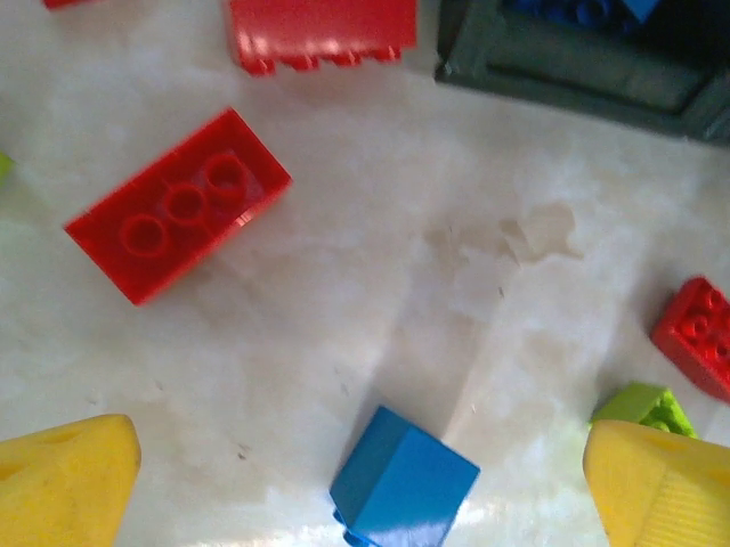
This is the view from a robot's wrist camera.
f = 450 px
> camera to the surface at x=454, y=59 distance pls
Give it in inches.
~6 inches
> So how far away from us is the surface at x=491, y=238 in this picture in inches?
~8 inches
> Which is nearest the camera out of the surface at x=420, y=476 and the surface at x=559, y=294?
the surface at x=420, y=476
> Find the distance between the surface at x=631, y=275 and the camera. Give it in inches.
~8 inches
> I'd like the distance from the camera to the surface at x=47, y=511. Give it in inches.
~3 inches
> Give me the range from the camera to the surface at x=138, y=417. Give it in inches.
~6 inches
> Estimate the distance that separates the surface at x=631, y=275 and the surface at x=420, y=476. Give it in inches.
~6 inches
